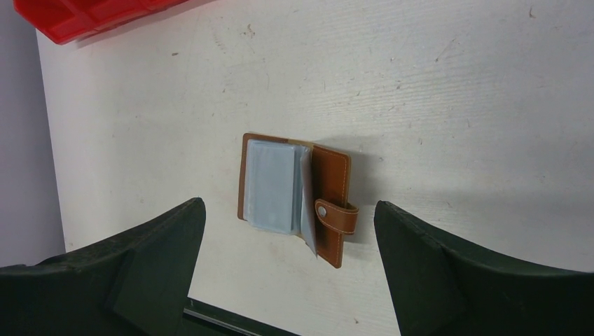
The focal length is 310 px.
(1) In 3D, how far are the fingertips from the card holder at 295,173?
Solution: About 0.165 m
